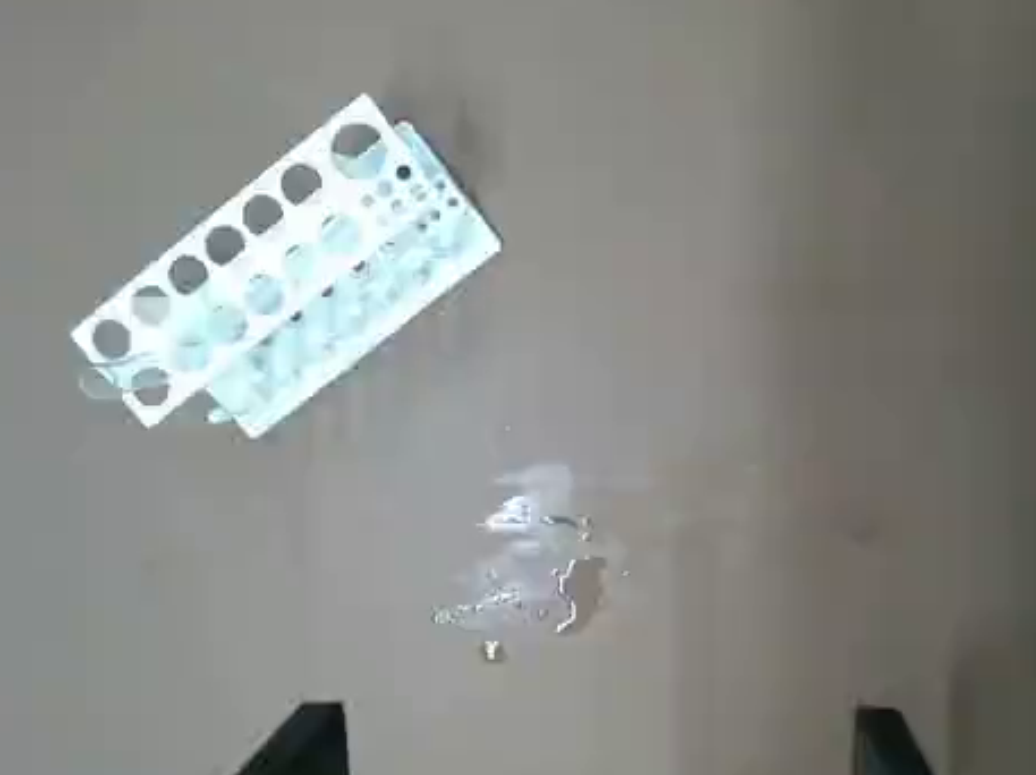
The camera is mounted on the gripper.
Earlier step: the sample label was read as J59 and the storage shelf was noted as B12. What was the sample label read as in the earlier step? The sample label was read as J59.
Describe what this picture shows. A white rack with round holes sits on a grey-brown surface near a small spill of clear liquid, with two dark gripper fingers at the bottom edge.
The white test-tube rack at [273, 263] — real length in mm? around 240 millimetres
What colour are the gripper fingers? Black
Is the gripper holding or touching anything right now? No, the gripper is open and isn't holding or touching anything.
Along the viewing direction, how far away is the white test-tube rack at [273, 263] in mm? around 491 millimetres
